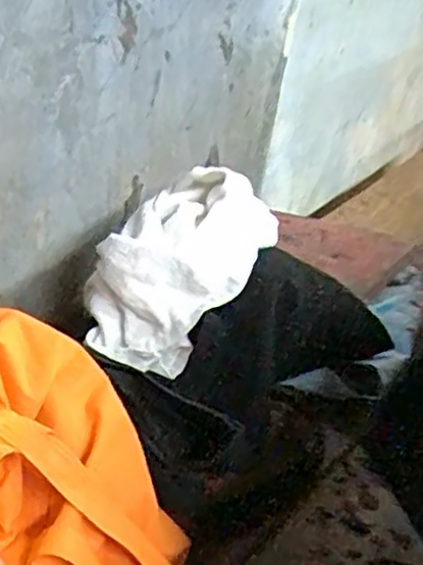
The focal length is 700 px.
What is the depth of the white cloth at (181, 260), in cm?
71.1
